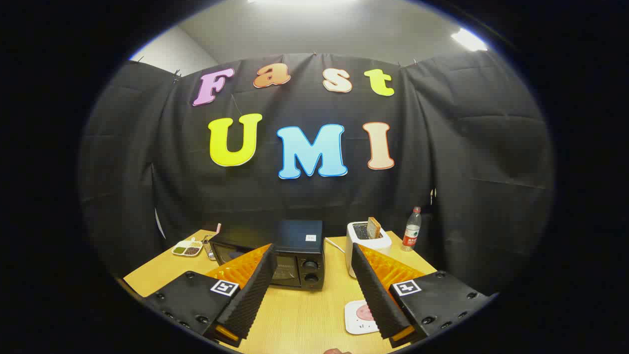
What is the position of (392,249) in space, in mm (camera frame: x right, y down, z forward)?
(346, 365, 596)

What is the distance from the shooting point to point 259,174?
2.674 feet

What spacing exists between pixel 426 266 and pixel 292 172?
2.617ft

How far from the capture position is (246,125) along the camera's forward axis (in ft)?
2.596

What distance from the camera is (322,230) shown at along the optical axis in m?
0.490

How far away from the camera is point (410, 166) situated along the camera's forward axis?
0.857 meters

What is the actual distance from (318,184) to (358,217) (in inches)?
12.27

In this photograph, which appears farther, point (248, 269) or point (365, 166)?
point (365, 166)

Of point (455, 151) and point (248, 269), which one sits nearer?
point (248, 269)

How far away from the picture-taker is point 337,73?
83.2cm

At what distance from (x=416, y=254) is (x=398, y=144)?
695mm

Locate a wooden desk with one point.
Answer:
(303, 312)

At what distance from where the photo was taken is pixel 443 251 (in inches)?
22.78

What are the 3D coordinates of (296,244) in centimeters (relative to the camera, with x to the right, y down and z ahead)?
(-4.7, 19.9, 38.7)

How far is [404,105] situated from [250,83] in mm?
975

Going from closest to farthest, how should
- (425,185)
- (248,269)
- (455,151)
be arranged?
(248,269), (455,151), (425,185)

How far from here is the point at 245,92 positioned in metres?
0.788

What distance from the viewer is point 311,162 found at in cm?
83.9
